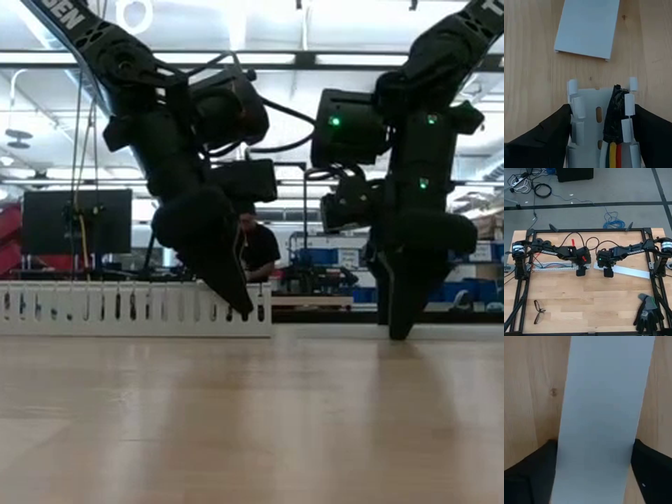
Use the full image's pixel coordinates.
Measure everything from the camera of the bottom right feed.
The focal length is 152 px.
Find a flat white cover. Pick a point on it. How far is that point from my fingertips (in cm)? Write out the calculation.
Where the fingertips would meet: pixel (591, 446), depth ≈ 10.9 cm
Flat white cover: pixel (606, 396), depth ≈ 8.9 cm
Ahead = object depth − fingertip depth = 8.9 − 10.9 = -2.0 cm
Right of the fingertips ≈ 0.7 cm
Down from the fingertips ≈ -3.2 cm
Total distance = √(ahead² + right² + down²) = √((-2.0)² + 0.7² + (-3.2)²) = 3.8 cm
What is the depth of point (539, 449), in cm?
8.7
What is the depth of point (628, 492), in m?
0.102
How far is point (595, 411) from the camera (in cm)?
9.1
